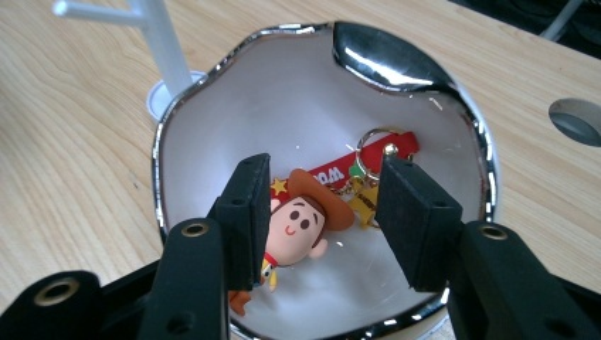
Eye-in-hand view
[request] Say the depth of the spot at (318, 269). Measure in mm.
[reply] 170 millimeters
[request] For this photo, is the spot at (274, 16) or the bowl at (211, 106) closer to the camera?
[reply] The bowl at (211, 106)
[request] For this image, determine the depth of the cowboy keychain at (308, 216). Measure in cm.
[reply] 14.4 centimeters
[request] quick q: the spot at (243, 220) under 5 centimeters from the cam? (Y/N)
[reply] N
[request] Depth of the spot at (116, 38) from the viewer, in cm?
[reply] 30.5 centimeters
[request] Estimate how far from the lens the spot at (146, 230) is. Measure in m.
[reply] 0.196 meters
